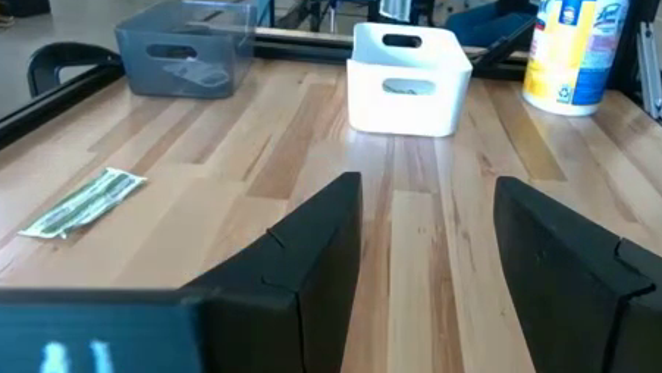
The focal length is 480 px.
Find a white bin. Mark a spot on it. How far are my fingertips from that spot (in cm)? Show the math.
Where the fingertips would meet: pixel (439, 201), depth ~ 11.0 cm
White bin: pixel (419, 82), depth ~ 52.3 cm
Ahead = object depth - fingertip depth = 52.3 - 11.0 = 41.3 cm
Right of the fingertips ~ 1.6 cm
Down from the fingertips ~ -5.7 cm
Total distance = sqrt(ahead**2 + right**2 + down**2) = sqrt(41.3**2 + 1.6**2 + (-5.7)**2) = 41.7 cm
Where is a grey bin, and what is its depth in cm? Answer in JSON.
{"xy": [188, 38], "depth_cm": 53.8}
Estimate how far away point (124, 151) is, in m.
0.457
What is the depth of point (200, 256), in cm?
33.6
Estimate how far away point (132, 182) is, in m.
0.409
